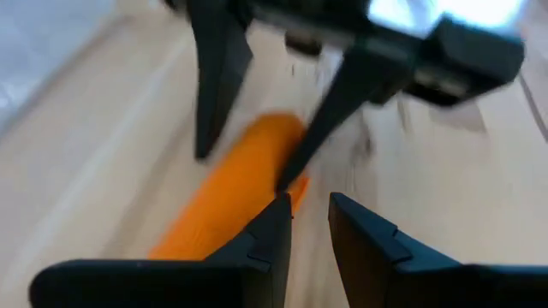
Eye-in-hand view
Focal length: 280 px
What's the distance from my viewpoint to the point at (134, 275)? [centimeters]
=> about 3.6 cm
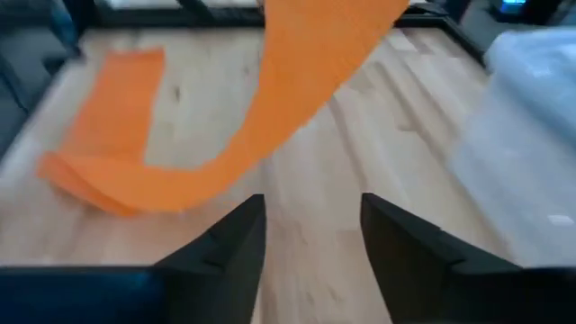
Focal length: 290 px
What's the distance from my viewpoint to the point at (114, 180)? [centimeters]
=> about 31.1 cm
